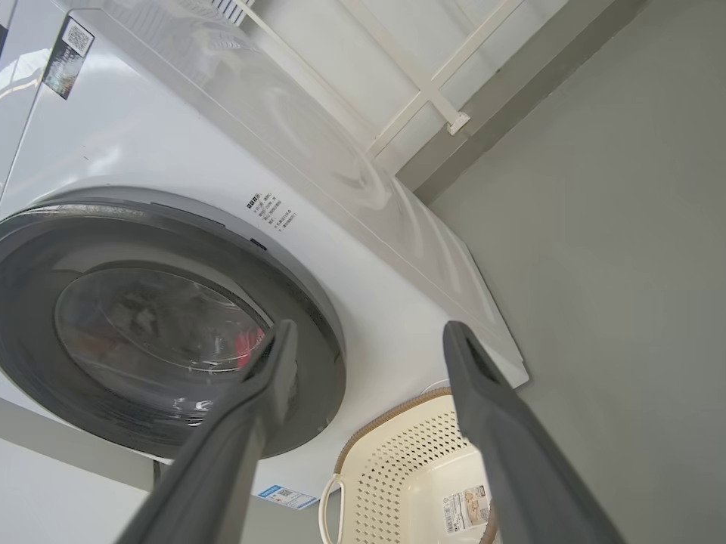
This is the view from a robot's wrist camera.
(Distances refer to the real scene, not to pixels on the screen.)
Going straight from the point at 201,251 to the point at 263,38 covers 113.2 cm.
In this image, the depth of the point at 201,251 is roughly 38.1 cm.
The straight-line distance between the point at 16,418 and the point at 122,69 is 192.7 cm.
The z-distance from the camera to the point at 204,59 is 44.4 cm.
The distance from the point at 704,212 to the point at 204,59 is 72.3 cm.
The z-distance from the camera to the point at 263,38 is 123.2 cm.
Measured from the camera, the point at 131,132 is 36.0 cm away.
